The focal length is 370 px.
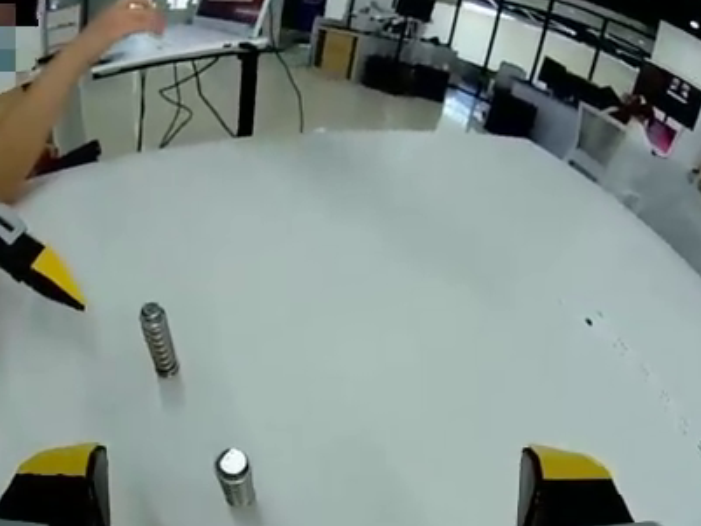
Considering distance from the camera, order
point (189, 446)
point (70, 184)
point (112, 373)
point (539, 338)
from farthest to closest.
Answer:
point (70, 184), point (539, 338), point (112, 373), point (189, 446)

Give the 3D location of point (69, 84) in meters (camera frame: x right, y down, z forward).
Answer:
(-0.328, -0.230, 0.315)

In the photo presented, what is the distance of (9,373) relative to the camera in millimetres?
172

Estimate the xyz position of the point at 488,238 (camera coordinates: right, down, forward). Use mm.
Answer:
(170, -32, 433)

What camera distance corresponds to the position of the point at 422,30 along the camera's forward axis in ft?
13.550

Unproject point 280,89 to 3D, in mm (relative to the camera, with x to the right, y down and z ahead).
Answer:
(-620, -1676, 3247)

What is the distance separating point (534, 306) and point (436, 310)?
12.1 centimetres

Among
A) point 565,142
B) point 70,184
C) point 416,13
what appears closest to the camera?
point 70,184

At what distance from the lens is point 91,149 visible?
1.836 ft

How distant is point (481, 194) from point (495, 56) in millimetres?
4903

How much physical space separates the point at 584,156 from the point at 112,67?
8.338ft

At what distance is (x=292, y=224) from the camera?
0.375 metres

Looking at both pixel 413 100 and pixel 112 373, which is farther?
pixel 413 100

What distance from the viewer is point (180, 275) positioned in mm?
287

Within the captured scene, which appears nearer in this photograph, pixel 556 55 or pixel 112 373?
pixel 112 373

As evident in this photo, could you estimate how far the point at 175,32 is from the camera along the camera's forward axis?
552 mm

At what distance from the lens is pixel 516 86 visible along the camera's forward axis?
3.485 m

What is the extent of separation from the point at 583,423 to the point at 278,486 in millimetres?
242

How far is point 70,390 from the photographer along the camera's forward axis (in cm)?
18.1

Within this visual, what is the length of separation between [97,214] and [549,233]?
0.589 meters

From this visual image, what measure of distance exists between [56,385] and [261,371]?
0.146 m

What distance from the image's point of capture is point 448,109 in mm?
4061

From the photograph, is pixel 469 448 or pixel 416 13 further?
pixel 416 13
